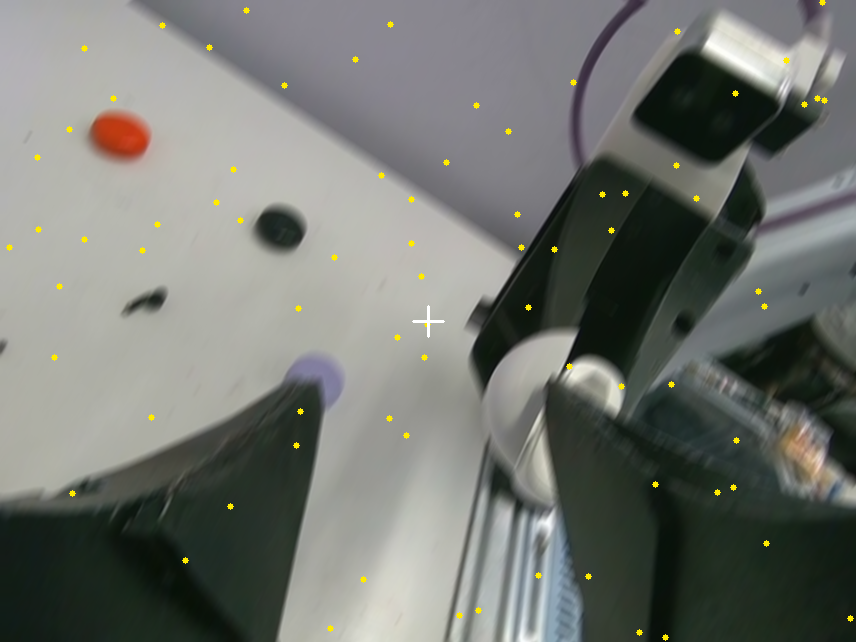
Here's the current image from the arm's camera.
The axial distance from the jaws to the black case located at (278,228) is 33.5 centimeters.
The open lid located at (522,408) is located 3.4 centimeters from the end effector's fingertips.
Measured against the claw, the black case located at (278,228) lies left.
